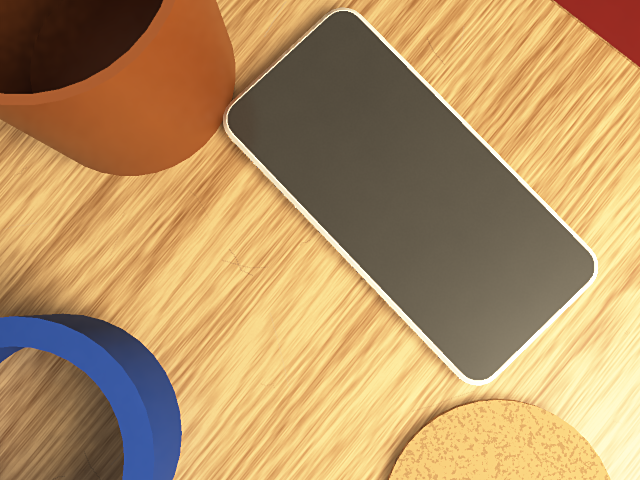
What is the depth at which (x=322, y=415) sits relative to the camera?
0.964 feet

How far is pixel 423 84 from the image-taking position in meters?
0.296

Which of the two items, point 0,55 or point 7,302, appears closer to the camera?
point 0,55

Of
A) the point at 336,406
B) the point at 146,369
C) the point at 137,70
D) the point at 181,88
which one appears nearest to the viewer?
the point at 137,70

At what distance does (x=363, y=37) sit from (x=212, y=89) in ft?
0.230

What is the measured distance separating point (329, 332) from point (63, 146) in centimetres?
12.3

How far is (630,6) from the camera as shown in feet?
3.543

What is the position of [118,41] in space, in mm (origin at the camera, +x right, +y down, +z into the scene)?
(-83, -81, 302)

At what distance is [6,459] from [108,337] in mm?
75

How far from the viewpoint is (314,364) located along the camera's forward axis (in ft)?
0.969

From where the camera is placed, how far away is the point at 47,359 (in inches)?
11.65

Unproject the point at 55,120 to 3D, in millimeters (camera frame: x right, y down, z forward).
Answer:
(-75, -34, 209)

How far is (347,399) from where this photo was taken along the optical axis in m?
0.294

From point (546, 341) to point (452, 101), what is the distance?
105 mm

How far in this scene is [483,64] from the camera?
1.001 feet

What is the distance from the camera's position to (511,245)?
291mm

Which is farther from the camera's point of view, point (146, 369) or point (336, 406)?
point (336, 406)
